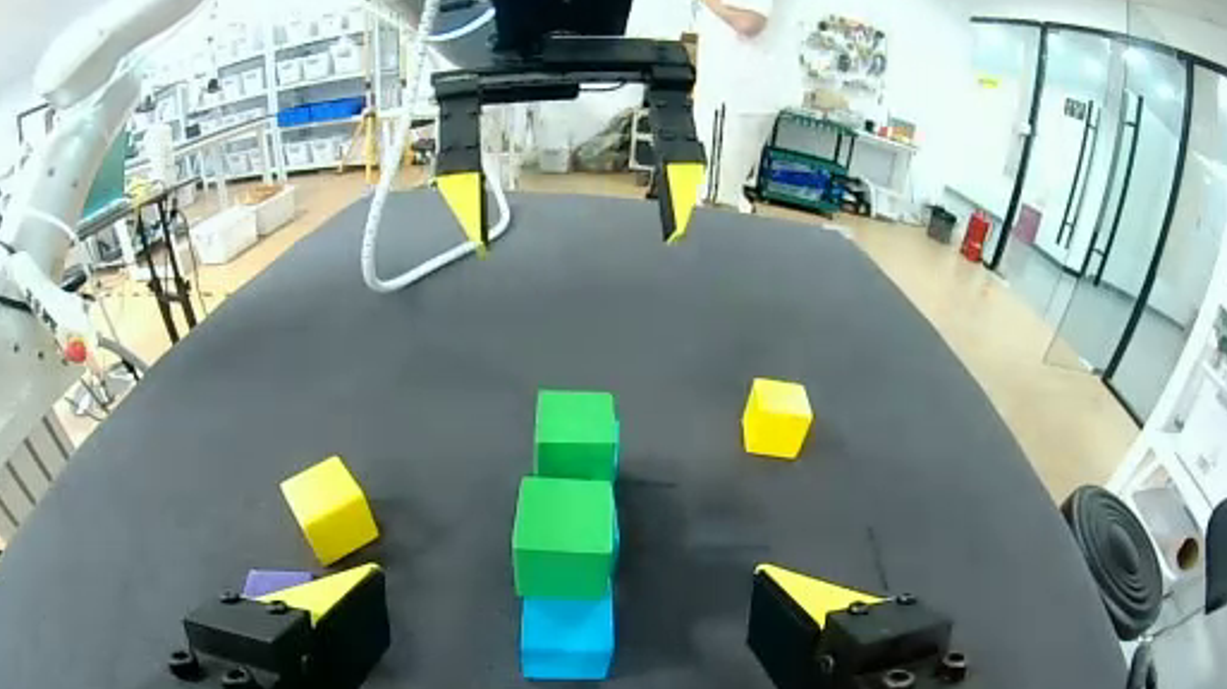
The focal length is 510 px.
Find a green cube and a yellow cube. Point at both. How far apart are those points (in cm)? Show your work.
Green cube: pixel (563, 522), depth ≈ 15.1 cm
Yellow cube: pixel (324, 496), depth ≈ 18.5 cm
Gap in the image plane ≈ 10.0 cm
Depth gap = 18.5 - 15.1 = 3.4 cm
Straight-line distance = sqrt(gap in the image plane^2 + depth gap^2) = sqrt(10.0^2 + 3.4^2) = 10.6 cm
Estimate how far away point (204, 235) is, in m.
2.21
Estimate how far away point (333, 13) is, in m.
2.98
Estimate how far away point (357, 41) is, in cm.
315.5
